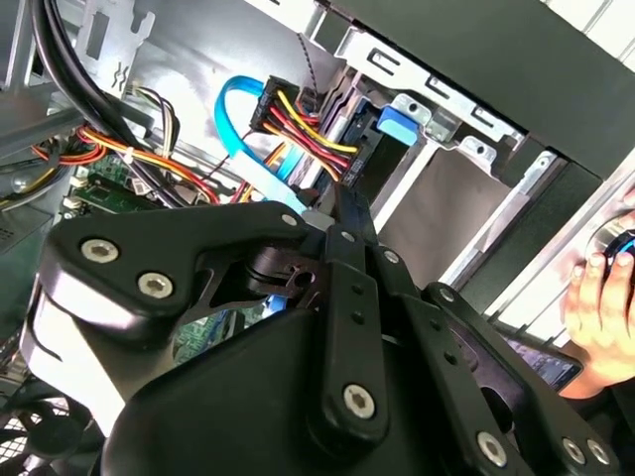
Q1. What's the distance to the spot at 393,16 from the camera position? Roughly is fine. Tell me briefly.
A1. It's roughly 13 cm from the lens.

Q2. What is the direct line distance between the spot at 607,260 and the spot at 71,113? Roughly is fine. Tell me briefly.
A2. 46 cm or so.

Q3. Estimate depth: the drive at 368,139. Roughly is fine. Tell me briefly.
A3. The depth is 17 cm.

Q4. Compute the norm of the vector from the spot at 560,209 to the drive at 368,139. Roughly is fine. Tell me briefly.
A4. 9 cm

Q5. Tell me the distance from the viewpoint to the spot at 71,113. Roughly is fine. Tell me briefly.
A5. It's roughly 26 cm from the lens.

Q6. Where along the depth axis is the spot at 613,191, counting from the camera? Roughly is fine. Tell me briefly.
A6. 35 cm or so.

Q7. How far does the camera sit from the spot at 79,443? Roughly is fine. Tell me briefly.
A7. It's roughly 32 cm from the lens.

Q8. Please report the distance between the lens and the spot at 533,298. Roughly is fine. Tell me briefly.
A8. About 40 cm from the camera.

